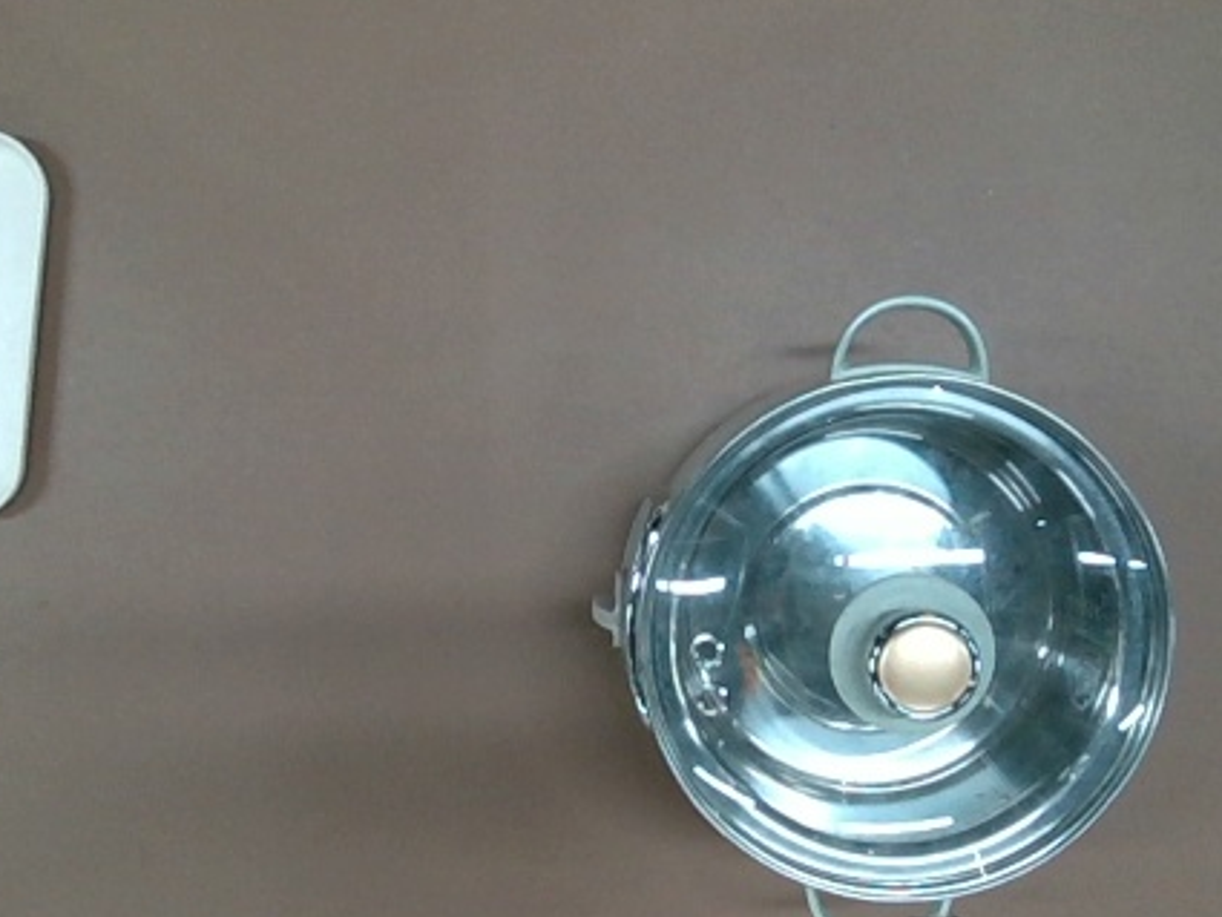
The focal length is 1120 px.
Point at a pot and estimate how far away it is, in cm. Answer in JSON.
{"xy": [901, 668], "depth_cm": 46.5}
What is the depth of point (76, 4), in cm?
62.1
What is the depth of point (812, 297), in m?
0.620
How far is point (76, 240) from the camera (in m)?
0.632
